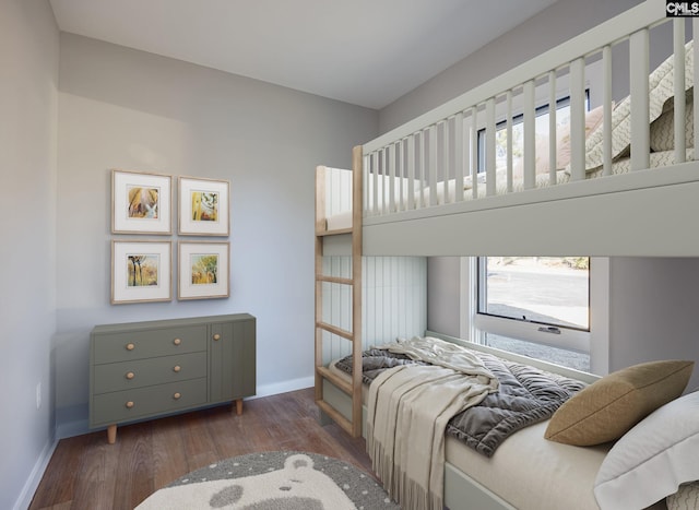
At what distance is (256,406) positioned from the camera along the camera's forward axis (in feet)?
9.37

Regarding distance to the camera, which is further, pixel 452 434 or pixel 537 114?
pixel 537 114

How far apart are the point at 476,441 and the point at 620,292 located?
47.7 inches

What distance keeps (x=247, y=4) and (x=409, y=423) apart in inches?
97.0

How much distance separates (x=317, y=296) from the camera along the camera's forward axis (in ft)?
8.23

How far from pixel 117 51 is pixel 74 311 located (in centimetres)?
182

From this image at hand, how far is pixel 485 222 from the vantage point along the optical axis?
4.17ft

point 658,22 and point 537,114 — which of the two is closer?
point 658,22

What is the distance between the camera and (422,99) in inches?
127

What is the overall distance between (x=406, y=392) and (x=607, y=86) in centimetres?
143

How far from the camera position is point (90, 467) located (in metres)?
2.02

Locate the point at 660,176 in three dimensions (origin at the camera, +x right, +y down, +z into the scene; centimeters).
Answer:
(70, -18, 82)

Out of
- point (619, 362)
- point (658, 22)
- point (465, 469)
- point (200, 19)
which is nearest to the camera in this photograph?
point (658, 22)

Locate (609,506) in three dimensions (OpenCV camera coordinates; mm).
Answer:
(688, 663, 968)

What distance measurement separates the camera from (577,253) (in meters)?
0.99

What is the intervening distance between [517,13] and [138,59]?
260 centimetres

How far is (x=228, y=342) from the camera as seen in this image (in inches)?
104

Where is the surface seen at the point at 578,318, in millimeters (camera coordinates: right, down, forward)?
(1351, 374, 2164)

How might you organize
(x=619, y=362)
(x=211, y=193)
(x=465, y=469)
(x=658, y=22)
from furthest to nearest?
(x=211, y=193), (x=619, y=362), (x=465, y=469), (x=658, y=22)

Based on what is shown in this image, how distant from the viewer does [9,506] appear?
5.09 ft

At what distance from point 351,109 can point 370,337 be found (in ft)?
7.29

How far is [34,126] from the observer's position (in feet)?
6.29

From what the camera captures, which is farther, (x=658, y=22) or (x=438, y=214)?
(x=438, y=214)
